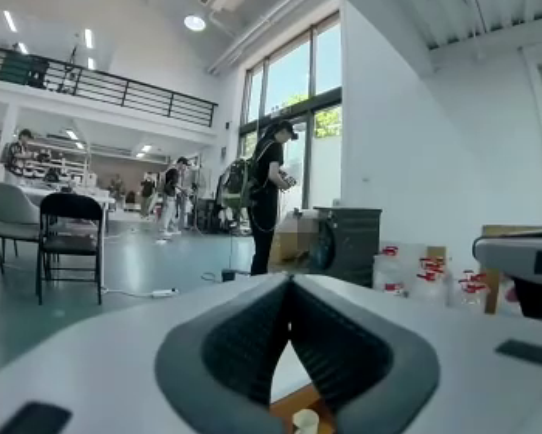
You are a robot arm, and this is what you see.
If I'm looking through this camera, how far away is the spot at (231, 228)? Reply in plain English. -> The z-distance from the camera to the spot at (231, 228) is 497.6 centimeters.
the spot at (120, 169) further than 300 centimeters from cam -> yes
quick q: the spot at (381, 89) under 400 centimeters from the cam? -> yes
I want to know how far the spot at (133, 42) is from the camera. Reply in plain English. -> The depth of the spot at (133, 42) is 433.1 centimeters.
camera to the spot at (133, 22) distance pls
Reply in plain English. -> Seen from the camera, the spot at (133, 22) lies at a depth of 408.1 centimeters.
